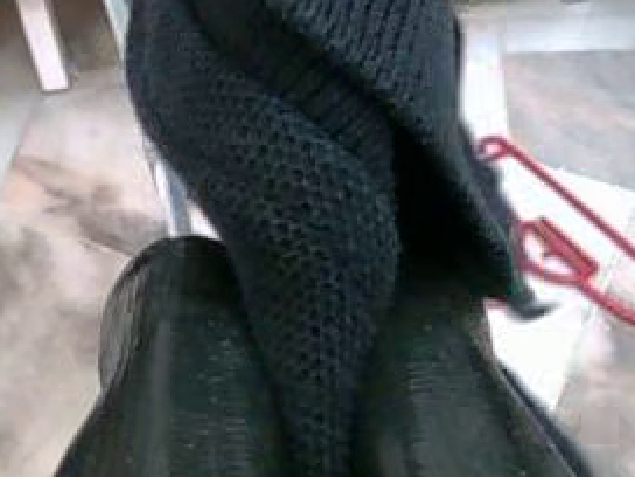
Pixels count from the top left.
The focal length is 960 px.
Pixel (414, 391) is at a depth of 6.3 cm.
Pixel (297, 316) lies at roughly 6.6 cm from the camera.
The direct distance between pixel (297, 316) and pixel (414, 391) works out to 0.9 cm.
